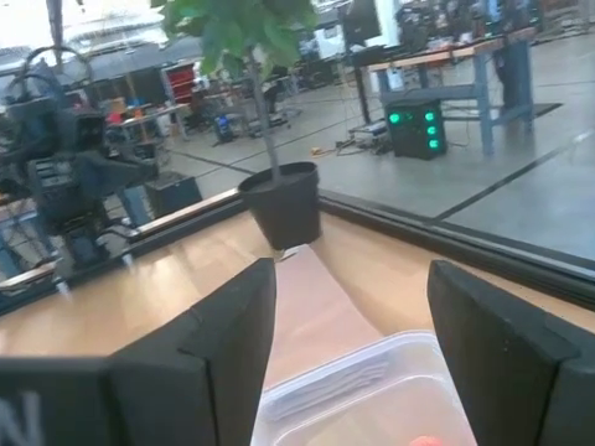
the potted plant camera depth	42.6 centimetres
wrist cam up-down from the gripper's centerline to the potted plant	up: 10.0 centimetres
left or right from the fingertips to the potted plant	left
